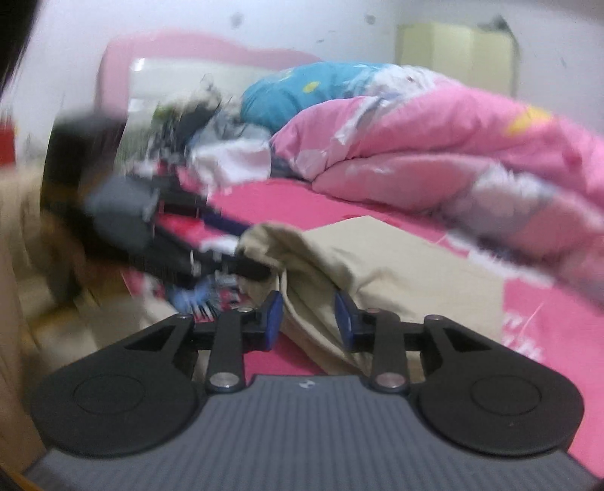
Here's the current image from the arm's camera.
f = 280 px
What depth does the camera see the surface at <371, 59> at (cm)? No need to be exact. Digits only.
195
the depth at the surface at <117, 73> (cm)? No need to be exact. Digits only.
84
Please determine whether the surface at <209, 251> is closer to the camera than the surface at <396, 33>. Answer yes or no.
Yes.
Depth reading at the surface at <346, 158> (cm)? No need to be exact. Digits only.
62
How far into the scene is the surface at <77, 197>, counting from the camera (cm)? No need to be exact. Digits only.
15
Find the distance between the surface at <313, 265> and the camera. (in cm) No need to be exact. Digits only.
20
